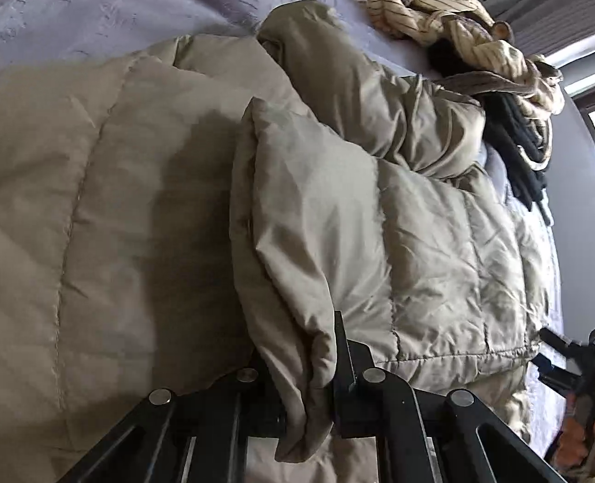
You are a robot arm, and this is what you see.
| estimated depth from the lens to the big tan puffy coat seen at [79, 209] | 0.078 m |
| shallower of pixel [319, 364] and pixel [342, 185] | pixel [319, 364] |
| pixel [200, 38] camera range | 0.130 m |
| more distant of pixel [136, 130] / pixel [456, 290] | pixel [456, 290] |
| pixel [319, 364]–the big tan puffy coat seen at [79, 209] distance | 0.098 m |
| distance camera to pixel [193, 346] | 0.092 m |
